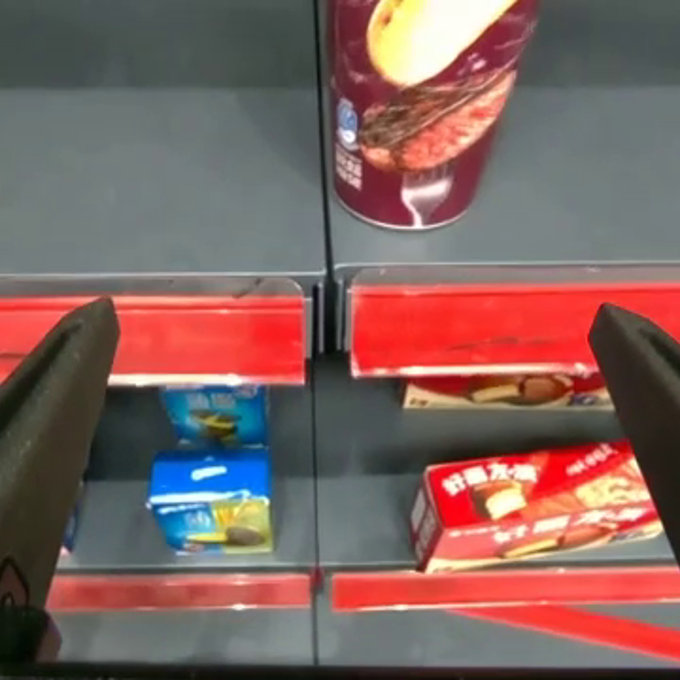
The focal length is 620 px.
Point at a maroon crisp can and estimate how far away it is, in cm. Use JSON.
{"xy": [424, 53], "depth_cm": 21.3}
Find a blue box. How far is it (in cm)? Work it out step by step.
Position in the image: (210, 484)
Edge pixels: (148, 503), (269, 500)
Size in the image = √((269 − 148)² + (503 − 500)²) = 121 px
Actual size ≈ 9.7 cm
Depth = focal length × actual size / size in the image = 620 × 9.7 / 121 = 49.7 cm
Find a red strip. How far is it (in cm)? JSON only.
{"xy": [667, 643], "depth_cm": 85.2}
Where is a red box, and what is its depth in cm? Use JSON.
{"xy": [509, 509], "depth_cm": 50.5}
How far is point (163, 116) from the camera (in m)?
0.32
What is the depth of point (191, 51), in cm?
36.1
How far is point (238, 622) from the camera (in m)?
0.67
